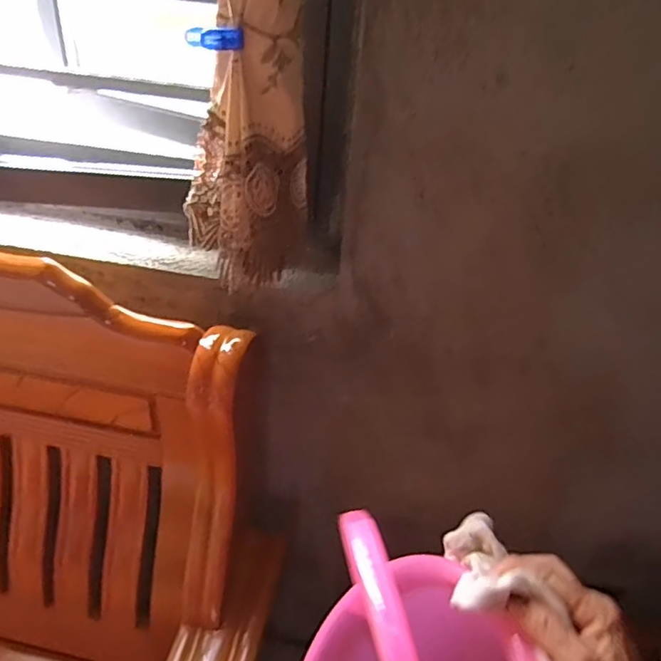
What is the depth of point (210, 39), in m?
0.515
